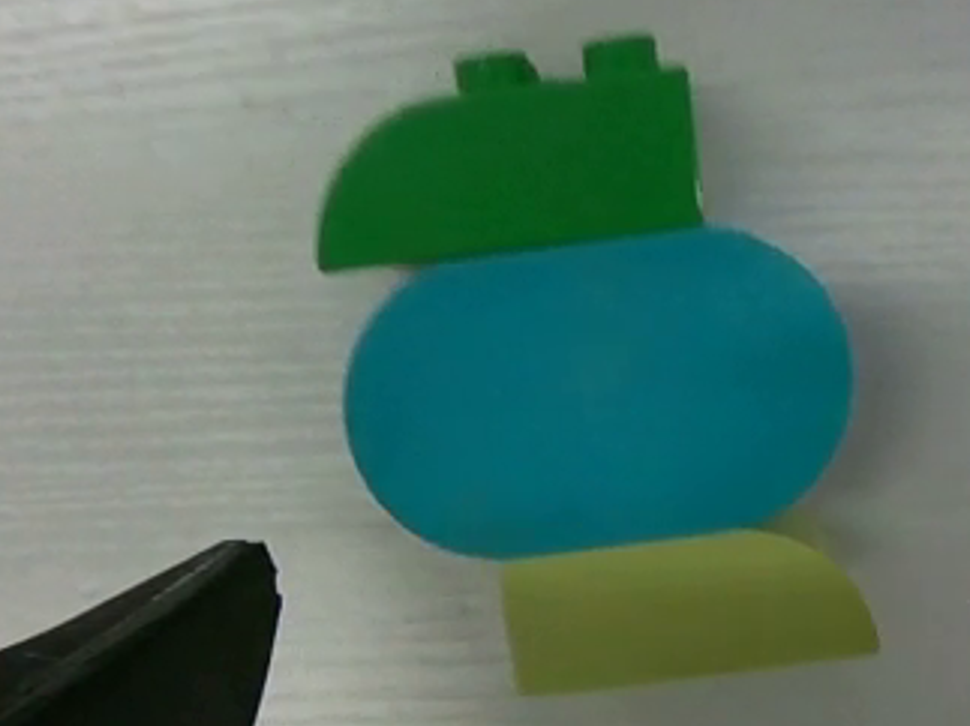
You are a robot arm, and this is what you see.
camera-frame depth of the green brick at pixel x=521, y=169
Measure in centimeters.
14.0 centimeters
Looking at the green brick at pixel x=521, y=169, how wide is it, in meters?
0.023 meters
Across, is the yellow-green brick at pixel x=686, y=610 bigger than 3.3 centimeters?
no
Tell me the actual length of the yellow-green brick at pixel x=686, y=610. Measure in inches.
1.8 inches
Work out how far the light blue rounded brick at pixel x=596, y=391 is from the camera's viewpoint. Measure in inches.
5.7 inches
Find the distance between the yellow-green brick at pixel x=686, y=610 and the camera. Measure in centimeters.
15.0 centimeters
